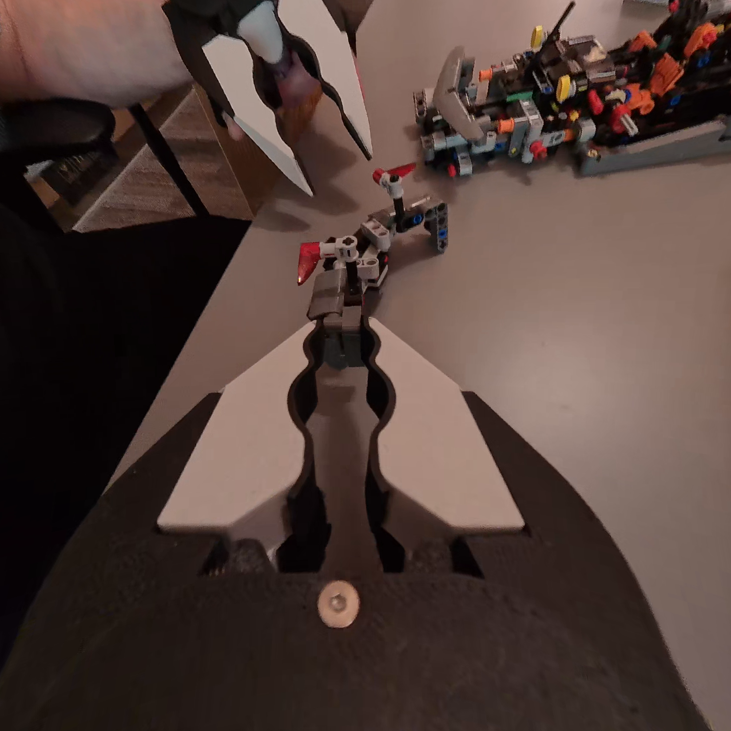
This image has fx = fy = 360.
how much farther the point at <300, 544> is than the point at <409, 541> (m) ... 0.083
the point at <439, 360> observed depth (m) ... 0.190
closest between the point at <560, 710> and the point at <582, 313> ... point at <560, 710>
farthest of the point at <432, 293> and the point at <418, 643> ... point at <432, 293>
